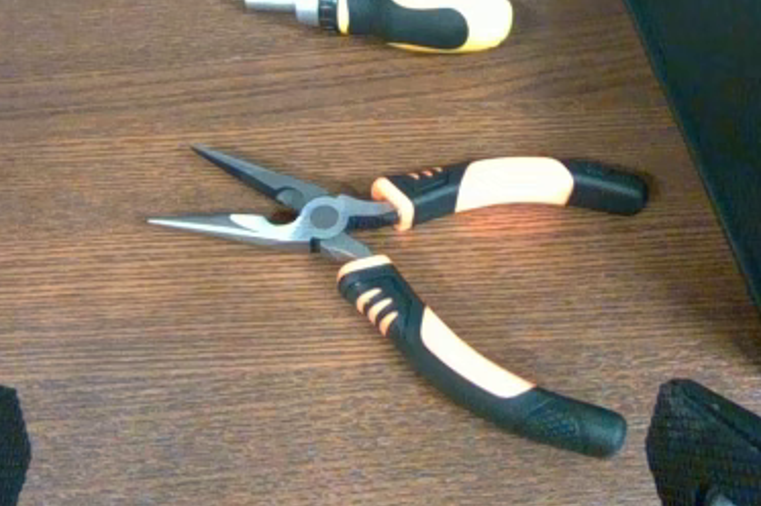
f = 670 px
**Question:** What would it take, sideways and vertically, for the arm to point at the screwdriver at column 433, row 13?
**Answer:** I'd say 3.5 cm to the right and 2.0 cm up.

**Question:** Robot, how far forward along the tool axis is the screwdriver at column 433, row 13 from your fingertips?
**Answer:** 18.3 cm or so.

